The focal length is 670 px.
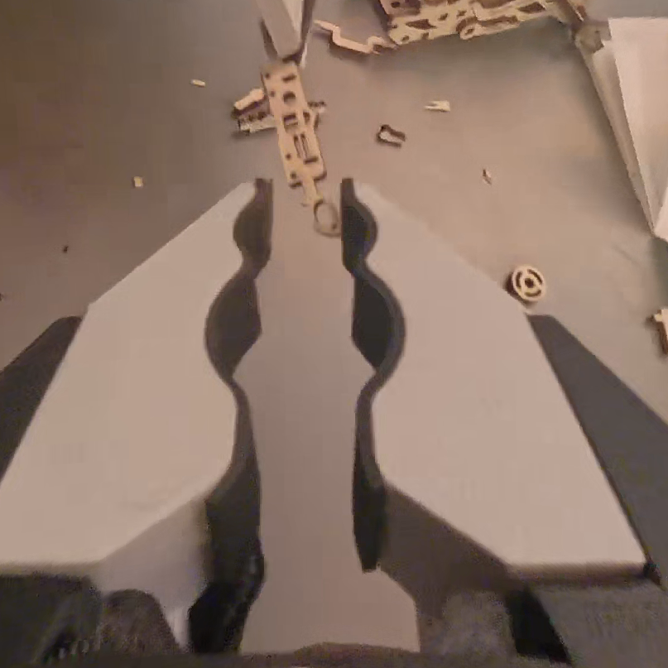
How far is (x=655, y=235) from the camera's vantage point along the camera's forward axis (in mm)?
252

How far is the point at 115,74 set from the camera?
220 millimetres

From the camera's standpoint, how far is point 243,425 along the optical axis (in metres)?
0.08

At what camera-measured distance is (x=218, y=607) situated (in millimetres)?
183

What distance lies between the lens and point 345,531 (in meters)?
0.20

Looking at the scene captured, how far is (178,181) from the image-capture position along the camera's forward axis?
0.21 meters

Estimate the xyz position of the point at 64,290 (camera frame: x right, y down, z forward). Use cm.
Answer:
(-8.1, -1.5, 19.6)

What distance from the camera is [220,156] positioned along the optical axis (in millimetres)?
221

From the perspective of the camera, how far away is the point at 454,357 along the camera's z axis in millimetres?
89

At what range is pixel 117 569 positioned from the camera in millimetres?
66
